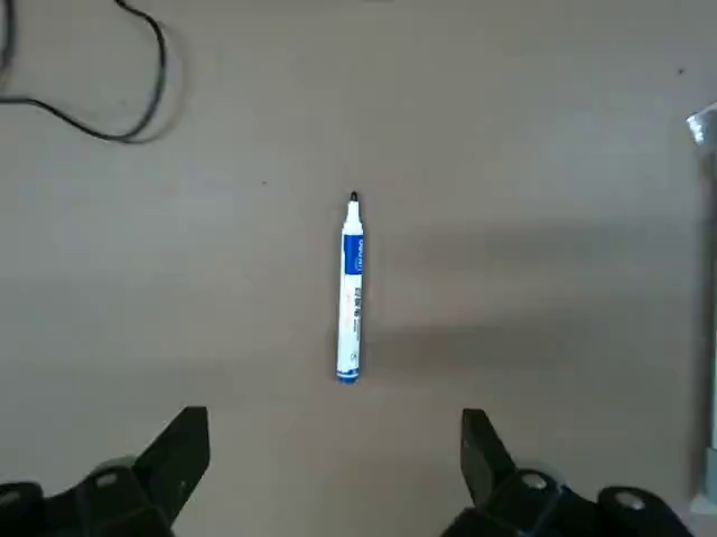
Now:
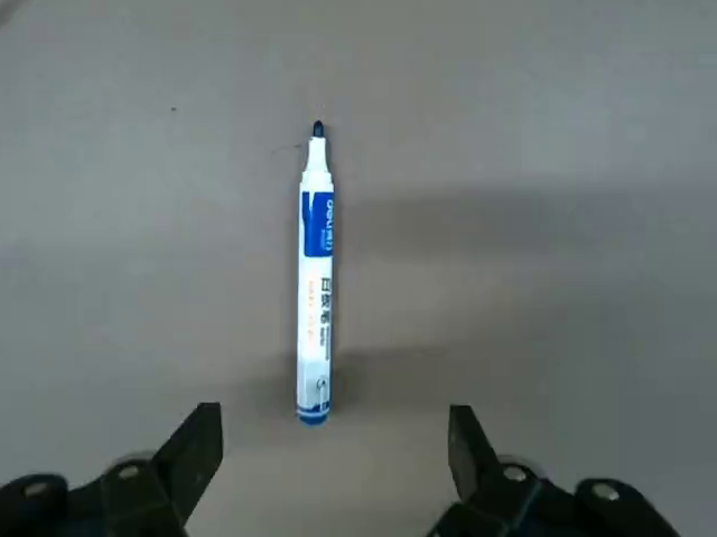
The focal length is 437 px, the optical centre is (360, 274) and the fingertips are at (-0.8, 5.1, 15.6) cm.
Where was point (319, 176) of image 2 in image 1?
[354, 225]
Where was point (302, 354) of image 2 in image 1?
[341, 335]
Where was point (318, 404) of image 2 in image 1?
[351, 369]
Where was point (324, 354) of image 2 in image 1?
[355, 337]
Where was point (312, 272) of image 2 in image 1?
[349, 283]
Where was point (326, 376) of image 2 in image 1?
[357, 351]
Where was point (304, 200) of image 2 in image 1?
[345, 239]
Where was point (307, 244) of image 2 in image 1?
[347, 266]
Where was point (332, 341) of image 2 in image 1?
[361, 329]
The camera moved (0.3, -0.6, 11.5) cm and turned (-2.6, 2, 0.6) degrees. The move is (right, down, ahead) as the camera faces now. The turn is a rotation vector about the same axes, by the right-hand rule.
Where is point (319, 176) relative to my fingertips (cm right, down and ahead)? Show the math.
Same point in image 1: (354, 225)
Lens distortion: small
Without the rotation = (354, 225) rotated by (2.6, -2, -0.6) degrees = (338, 205)
Parallax in y = 205 - 176 = 29 px
Pixels from centre = 205 - 274 = -69 px
Depth = (focal length × move down - pixels from centre × move ahead) / parallax = (437 × (-0.6) - (-69) × 11.5) / 29 = (-262.2 - (-793.5)) / 29 = 531.3 / 29 = 18.3 cm
Right of the camera = (x - centre x) × depth / focal length = (319 - 360) × 18.3 / 437 = -1.7 cm
Down from the camera = (y - centre y) × depth / focal length = (176 - 274) × 18.3 / 437 = -4.1 cm
From the fingertips = (right, down, depth) - fingertips = (-1.7, -4.1, 18.3) - (-0.8, 5.1, 15.6) = (-0.9, -9.2, 2.7) cm
Would closing now pinch that exact spot? no
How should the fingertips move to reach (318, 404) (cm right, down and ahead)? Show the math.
Same point in image 1: (351, 369)
Lens distortion: small
Without the rotation = (351, 369) rotated by (2.6, -2, -0.6) degrees = (337, 349)
Parallax in y = 349 - 404 = -55 px
Pixels from centre = 349 - 274 = 75 px
Depth = (focal length × move down - pixels from centre × move ahead) / parallax = (437 × (-0.6) - 75 × 11.5) / (-55) = (-262.2 - 862.5) / (-55) = -1124.7 / (-55) = 20.4 cm
Right of the camera = (x - centre x) × depth / focal length = (318 - 360) × 20.4 / 437 = -2.0 cm
Down from the camera = (y - centre y) × depth / focal length = (404 - 274) × 20.4 / 437 = 6.1 cm
From the fingertips = (right, down, depth) - fingertips = (-2.0, 6.1, 20.4) - (-0.8, 5.1, 15.6) = (-1.2, 1.0, 4.8) cm
Would closing now pinch that exact spot? no
